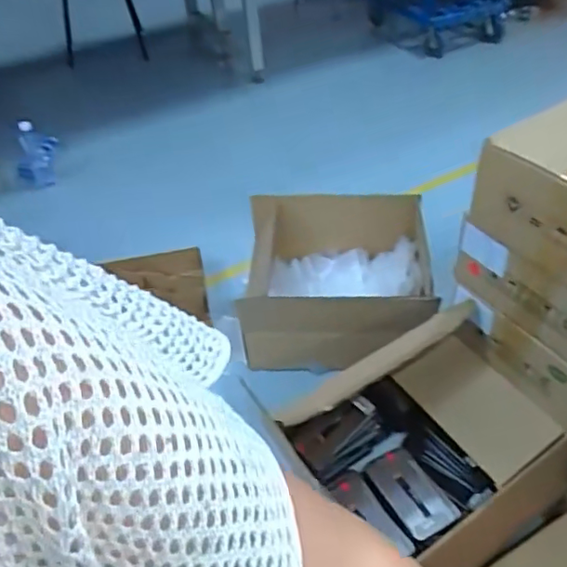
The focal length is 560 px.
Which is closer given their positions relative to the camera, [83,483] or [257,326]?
[83,483]

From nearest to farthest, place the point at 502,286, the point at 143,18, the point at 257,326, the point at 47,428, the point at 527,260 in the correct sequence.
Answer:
the point at 47,428 < the point at 527,260 < the point at 502,286 < the point at 257,326 < the point at 143,18

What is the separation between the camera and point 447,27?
2.482m

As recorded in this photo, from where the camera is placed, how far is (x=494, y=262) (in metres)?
0.851

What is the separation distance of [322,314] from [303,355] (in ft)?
0.494

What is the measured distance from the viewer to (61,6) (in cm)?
195.8

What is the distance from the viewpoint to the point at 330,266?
52.62 inches

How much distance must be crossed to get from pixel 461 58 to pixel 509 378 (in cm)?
212.8

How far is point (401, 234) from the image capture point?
1375 millimetres

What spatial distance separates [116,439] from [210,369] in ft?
0.381

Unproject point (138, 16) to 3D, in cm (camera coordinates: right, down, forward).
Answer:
(-62.2, -116.3, 248.8)

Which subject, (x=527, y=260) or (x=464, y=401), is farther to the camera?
(x=464, y=401)

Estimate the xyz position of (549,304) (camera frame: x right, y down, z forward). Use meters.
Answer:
(0.392, 0.031, 0.793)

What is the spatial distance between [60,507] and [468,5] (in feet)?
8.907

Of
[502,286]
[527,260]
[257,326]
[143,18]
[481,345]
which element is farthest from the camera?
[143,18]

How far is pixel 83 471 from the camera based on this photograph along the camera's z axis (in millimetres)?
157

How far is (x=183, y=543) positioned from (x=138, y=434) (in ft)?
0.131

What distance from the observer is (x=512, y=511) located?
0.845 m

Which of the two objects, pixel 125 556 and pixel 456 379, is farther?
pixel 456 379

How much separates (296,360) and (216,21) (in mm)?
1759

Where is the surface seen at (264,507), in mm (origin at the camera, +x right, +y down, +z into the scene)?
(-6, 79, 202)

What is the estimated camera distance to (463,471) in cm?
92.9

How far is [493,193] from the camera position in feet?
2.559
